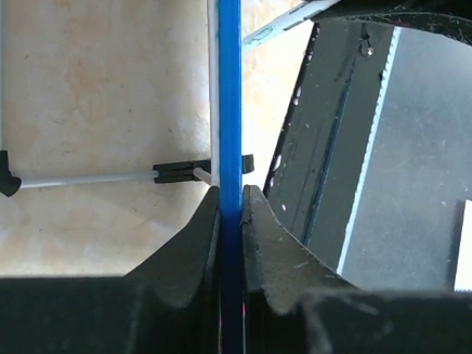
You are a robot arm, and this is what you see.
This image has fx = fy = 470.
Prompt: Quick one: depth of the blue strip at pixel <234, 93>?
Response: 11.8 cm

